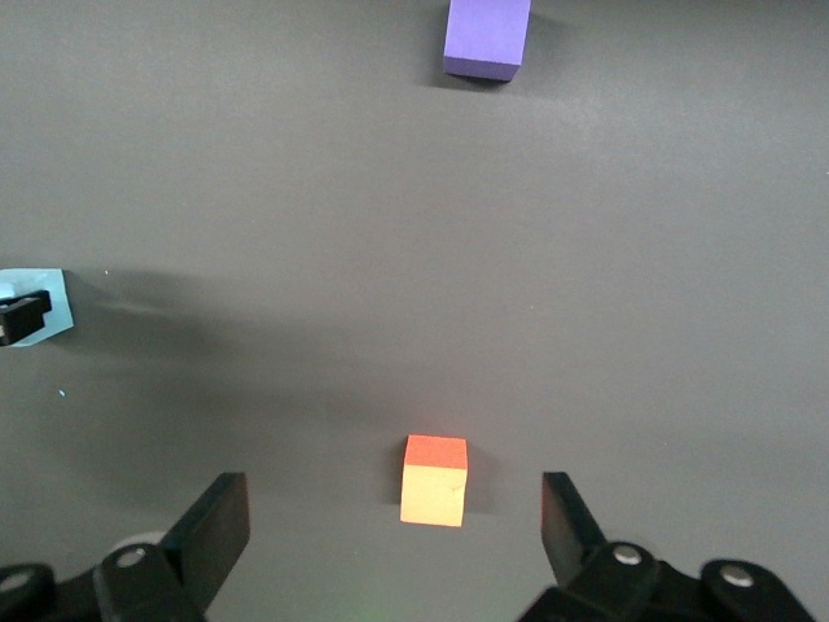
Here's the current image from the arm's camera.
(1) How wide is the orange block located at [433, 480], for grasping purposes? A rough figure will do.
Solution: 6 centimetres.
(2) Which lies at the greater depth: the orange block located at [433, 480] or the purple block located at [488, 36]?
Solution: The orange block.
